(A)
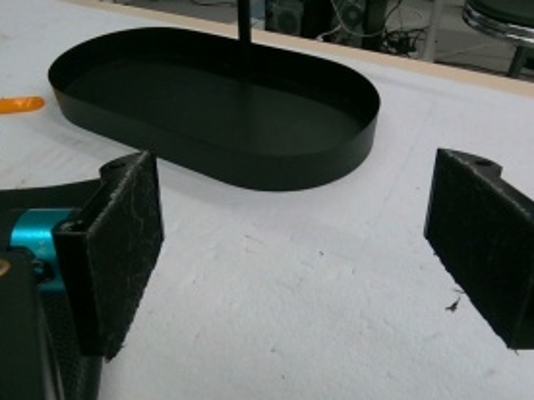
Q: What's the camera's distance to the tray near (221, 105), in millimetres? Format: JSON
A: {"estimate_mm": 371}
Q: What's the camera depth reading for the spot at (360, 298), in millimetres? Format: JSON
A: {"estimate_mm": 219}
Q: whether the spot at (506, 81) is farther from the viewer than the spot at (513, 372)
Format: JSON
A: {"estimate": true}
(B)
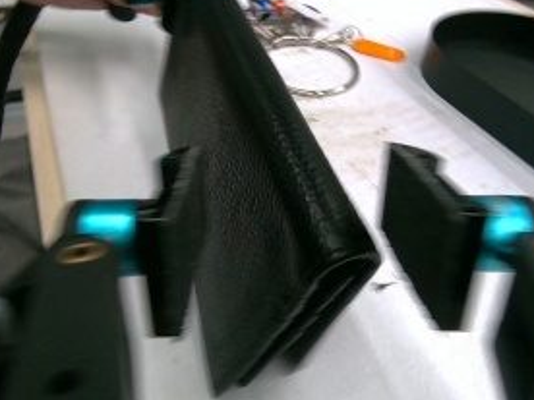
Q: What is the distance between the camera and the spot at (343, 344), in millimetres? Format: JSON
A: {"estimate_mm": 178}
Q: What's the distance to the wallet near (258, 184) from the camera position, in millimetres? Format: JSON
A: {"estimate_mm": 115}
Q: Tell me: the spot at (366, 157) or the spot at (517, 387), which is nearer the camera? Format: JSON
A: {"estimate": "spot at (517, 387)"}
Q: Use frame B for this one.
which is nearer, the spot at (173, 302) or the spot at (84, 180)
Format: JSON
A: {"estimate": "spot at (173, 302)"}
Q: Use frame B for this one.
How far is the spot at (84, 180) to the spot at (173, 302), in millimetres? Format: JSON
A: {"estimate_mm": 181}
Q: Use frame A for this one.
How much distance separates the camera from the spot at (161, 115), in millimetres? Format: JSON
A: {"estimate_mm": 361}
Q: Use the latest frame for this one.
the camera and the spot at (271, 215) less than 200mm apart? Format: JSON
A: {"estimate": true}
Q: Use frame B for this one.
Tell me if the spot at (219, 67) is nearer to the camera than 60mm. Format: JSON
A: {"estimate": false}
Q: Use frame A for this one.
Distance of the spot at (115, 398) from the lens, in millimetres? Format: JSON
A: {"estimate_mm": 182}
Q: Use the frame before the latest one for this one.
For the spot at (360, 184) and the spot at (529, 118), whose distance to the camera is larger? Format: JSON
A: {"estimate": "spot at (529, 118)"}
